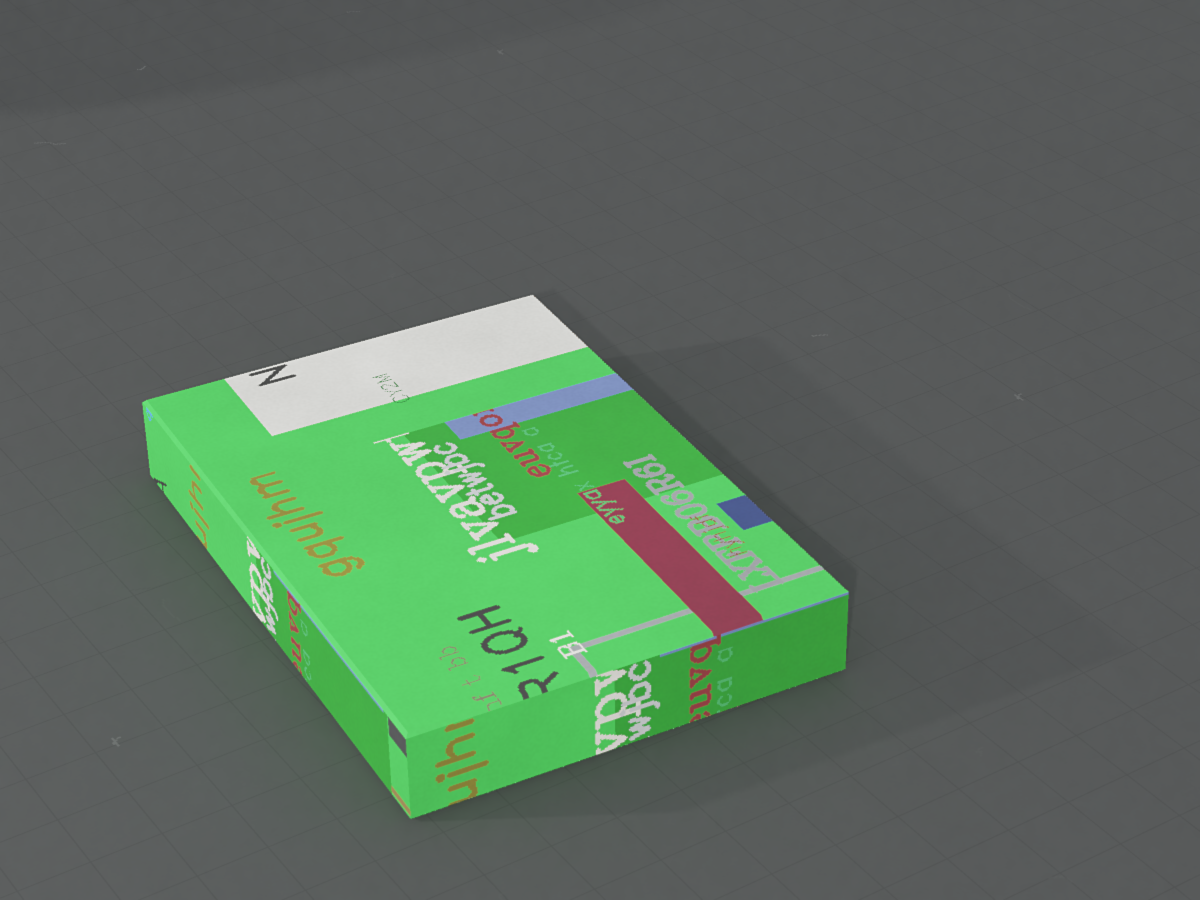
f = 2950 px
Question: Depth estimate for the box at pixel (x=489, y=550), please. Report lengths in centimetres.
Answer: 60.1 cm.

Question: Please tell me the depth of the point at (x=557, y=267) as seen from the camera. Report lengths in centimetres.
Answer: 74.3 cm.

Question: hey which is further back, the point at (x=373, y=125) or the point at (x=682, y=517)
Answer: The point at (x=373, y=125).

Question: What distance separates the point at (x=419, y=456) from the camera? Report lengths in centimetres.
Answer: 63.1 cm.

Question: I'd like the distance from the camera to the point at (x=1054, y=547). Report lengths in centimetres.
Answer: 63.6 cm.

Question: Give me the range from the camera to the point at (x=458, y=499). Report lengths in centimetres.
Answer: 61.7 cm.

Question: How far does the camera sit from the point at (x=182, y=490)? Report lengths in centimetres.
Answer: 64.2 cm.

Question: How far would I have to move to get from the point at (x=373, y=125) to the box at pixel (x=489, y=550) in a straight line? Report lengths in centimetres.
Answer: 24.2 cm.

